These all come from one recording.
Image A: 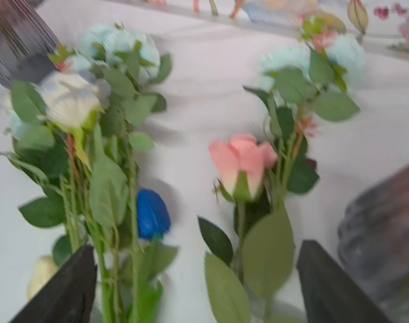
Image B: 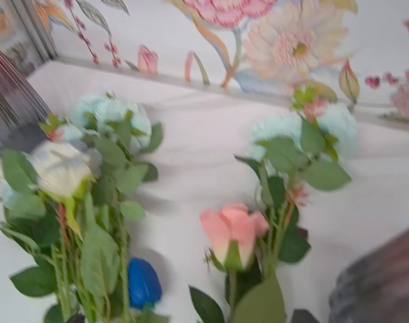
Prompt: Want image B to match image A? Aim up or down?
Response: Down.

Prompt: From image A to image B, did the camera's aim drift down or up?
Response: Up.

